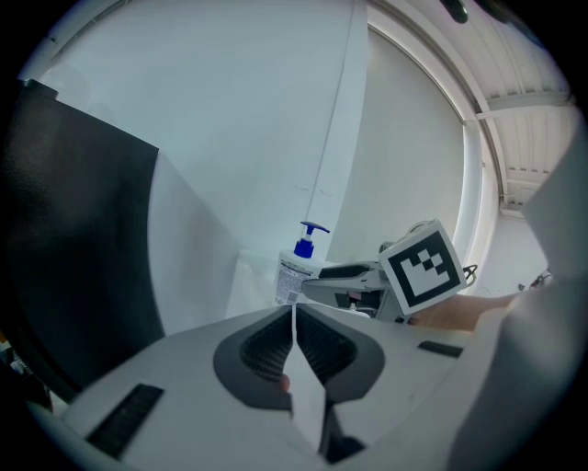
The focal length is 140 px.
Quick one: depth of the spot at <382, 230>?

Roughly 23.5 inches

Give the depth of the spot at <304, 170> relative to the camera.

Roughly 13.2 inches

Work out how far the spot at <279, 166> is from the camera's viewpoint.

Roughly 12.6 inches

